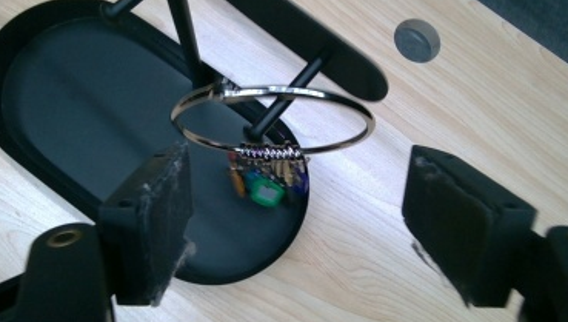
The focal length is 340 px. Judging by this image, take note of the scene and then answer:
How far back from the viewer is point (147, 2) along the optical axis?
1.035ft

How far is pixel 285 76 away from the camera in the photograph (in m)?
0.33

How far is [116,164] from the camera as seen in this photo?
11.34 inches

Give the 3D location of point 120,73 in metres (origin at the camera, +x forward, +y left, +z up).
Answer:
(0.301, 0.151, 0.081)

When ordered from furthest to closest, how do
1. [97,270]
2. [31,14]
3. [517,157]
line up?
[517,157] > [31,14] > [97,270]

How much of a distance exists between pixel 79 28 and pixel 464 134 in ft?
1.26

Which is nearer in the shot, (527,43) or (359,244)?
(359,244)

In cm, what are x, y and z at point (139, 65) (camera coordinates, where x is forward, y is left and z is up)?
(30.4, 13.5, 8.9)

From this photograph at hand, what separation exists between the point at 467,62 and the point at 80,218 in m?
0.40

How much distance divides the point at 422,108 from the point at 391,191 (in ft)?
0.30

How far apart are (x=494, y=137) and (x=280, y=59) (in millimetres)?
228

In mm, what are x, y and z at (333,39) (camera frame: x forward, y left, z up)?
(111, -16, 41)

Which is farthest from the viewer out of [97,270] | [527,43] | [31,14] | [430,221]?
[527,43]

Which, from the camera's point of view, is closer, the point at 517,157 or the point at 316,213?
the point at 316,213

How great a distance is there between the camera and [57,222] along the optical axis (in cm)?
27.4

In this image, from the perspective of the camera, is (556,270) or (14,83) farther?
(14,83)

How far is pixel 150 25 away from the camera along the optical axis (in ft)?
1.01

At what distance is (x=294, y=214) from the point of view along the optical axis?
0.986ft

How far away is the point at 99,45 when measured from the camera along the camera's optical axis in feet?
0.99

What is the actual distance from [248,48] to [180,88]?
77mm

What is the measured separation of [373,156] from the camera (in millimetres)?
321

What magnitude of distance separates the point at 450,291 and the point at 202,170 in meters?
0.25

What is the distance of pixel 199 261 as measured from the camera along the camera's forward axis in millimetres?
283
